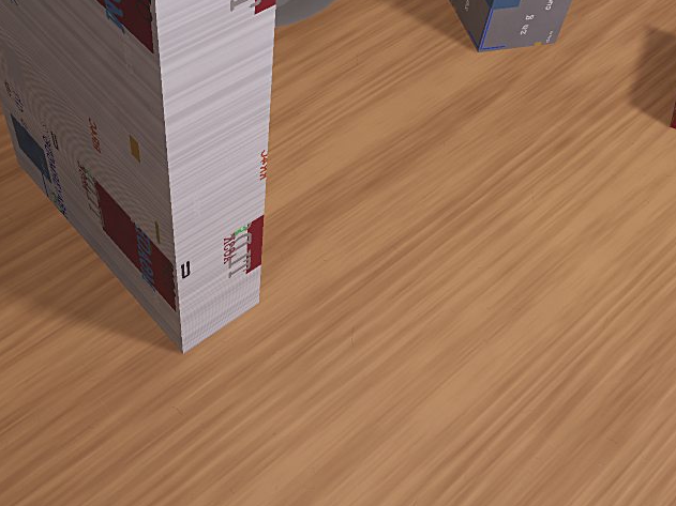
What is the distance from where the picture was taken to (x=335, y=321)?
0.532 metres

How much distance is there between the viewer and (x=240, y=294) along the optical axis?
507 mm

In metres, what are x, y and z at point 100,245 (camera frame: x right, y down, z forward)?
(-0.143, -0.005, 0.525)

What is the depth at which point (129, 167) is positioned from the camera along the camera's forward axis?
16.25 inches

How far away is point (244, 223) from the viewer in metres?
0.454

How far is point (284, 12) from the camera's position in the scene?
0.680 metres

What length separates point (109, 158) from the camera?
42.8cm

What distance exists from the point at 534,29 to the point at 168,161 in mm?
410

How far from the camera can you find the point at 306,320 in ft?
1.738

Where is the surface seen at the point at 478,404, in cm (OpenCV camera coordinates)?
(8.1, 8.8, 50.9)

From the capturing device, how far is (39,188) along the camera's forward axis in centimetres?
56.7

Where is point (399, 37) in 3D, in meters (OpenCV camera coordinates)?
(0.048, -0.171, 0.690)

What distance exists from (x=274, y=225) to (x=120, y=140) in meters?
0.180

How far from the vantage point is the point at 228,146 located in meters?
0.395
